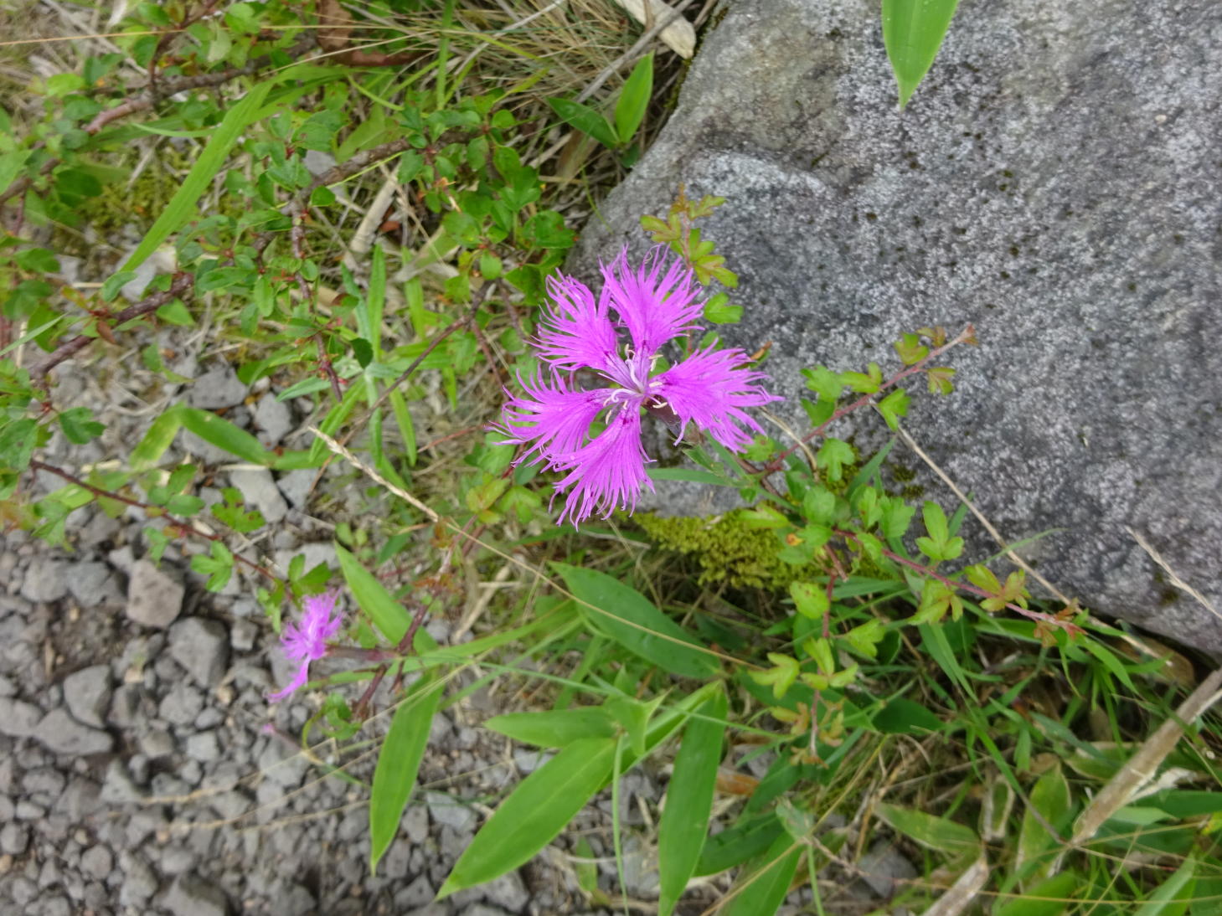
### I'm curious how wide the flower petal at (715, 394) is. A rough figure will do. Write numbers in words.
two centimetres

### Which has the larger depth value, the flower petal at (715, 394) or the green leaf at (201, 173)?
the green leaf

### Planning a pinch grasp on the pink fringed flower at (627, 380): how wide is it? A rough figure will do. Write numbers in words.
four centimetres

